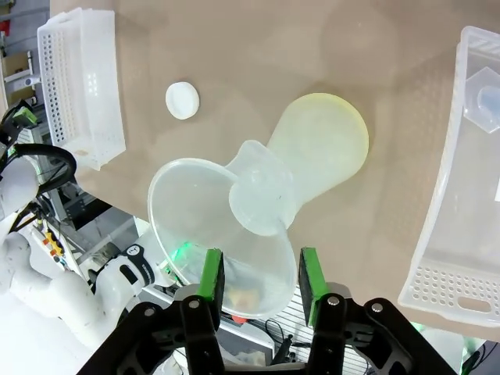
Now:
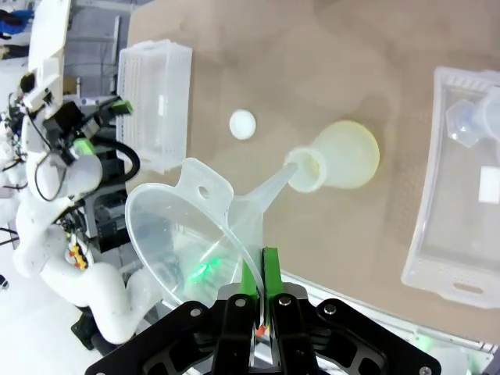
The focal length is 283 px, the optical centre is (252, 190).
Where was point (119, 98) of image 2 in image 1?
[20, 106]
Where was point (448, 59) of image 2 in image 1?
[465, 10]
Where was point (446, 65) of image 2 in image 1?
[463, 17]
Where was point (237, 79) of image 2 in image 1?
[169, 42]
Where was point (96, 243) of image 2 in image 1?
[69, 221]
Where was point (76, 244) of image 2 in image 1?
[48, 230]
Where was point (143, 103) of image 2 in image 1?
[73, 83]
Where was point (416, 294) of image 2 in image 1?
hidden
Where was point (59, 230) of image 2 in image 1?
[18, 237]
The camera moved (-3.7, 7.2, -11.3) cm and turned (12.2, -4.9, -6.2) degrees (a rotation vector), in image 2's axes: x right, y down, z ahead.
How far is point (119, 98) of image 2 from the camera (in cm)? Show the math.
Match in image 1: (20, 106)
Lens distortion: too large to triangulate
Depth ≈ 41.3 cm
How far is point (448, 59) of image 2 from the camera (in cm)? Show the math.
Match in image 1: (465, 10)
Lens distortion: too large to triangulate
Depth ≈ 29.8 cm
